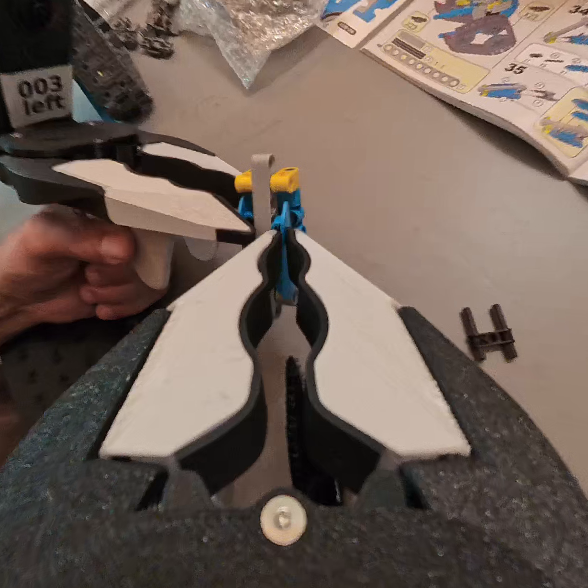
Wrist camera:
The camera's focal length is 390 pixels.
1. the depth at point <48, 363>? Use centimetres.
28.3 cm.
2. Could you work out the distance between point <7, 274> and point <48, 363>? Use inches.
3.3 in.
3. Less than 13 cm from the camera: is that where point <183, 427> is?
Yep.
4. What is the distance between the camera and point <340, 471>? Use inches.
2.9 in.
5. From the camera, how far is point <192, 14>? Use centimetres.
33.7 cm.
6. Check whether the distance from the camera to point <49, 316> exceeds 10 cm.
Yep.
